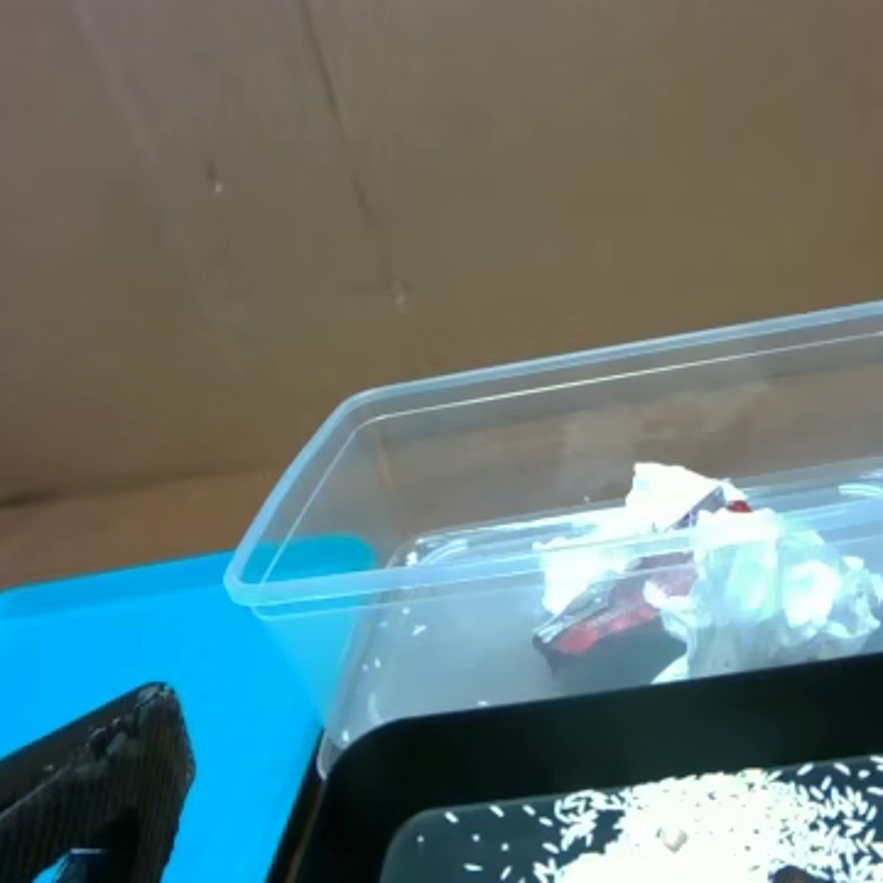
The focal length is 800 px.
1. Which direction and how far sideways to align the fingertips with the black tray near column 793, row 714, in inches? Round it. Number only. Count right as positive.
3
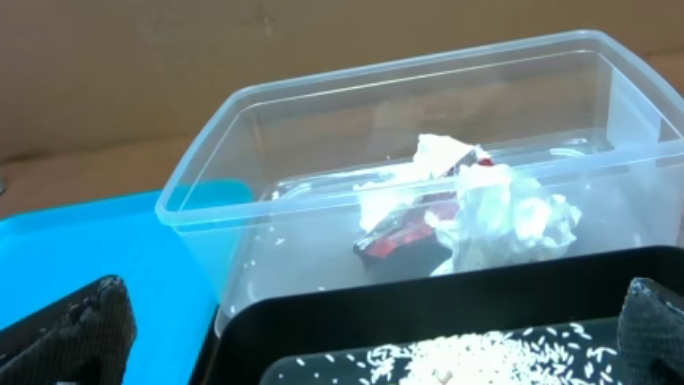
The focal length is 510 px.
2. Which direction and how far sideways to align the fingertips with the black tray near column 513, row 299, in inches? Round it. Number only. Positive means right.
3
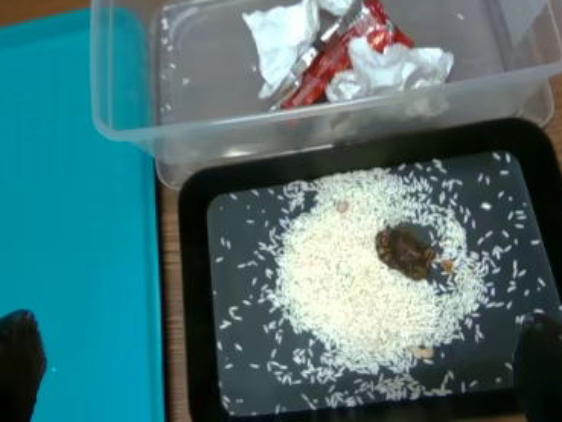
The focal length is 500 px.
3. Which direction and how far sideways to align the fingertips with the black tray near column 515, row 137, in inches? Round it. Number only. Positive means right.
7
